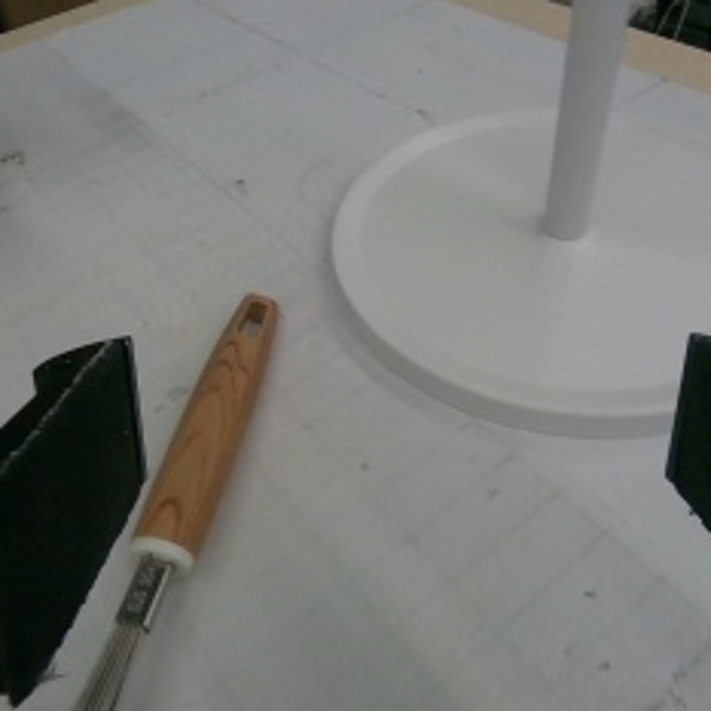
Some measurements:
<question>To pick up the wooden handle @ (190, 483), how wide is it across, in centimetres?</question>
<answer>2.2 cm</answer>
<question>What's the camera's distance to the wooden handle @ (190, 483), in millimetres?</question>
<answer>213 mm</answer>
